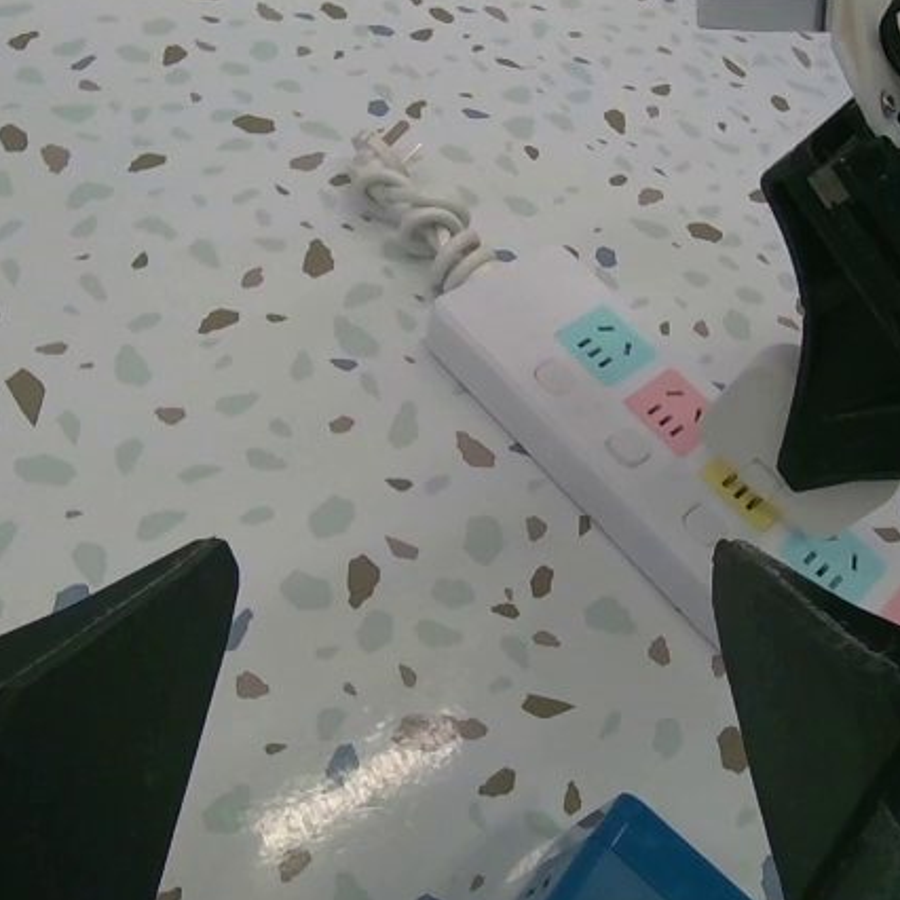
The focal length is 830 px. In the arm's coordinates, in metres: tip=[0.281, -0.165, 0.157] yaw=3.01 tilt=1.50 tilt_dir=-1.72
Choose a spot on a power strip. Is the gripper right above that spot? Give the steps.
Power strip: pixel (541, 345)
Going straight down, the gripper lands at: (393, 773)
Gap right in the picture ≈ 0.046 m
Gap up in the picture ≈ 0.164 m
Picture right, in the arm's axes = (cos(yaw), sin(yaw)) = (cos(3.01), sin(3.01)) = (-0.991, 0.131)
Picture up, in the arm's axes = (-sin(yaw), cos(yaw)) = (-0.131, -0.991)
Move = gap right × picture right + gap up × picture up = 0.046 × (-0.991, 0.131) + 0.164 × (-0.131, -0.991) = (-0.067, -0.156) m
New position = tip + move = (0.281, -0.165) + (-0.067, -0.156) = (0.214, -0.321) m
Distance to move = √((-0.067)² + (-0.156)²) = 0.170 m
Lined up (within 0.02 m)? 0.170 ≥ 0.02, so no
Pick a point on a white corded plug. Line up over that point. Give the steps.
White corded plug: pixel (434, 229)
Going straight down, the gripper lands at: (393, 773)
Gap right in the picture ≈ -0.002 m
Gap up in the picture ≈ 0.236 m
Picture right, in the arm's axes = (cos(yaw), sin(yaw)) = (cos(3.01), sin(3.01)) = (-0.991, 0.131)
Picture up, in the arm's axes = (-sin(yaw), cos(yaw)) = (-0.131, -0.991)
Move = gap right × picture right + gap up × picture up = -0.002 × (-0.991, 0.131) + 0.236 × (-0.131, -0.991) = (-0.029, -0.234) m
New position = tip + move = (0.281, -0.165) + (-0.029, -0.234) = (0.252, -0.399) m
Distance to move = √((-0.029)² + (-0.234)²) = 0.236 m
Lined up to begin with (within 0.02 m)? 0.236 ≥ 0.02, so no
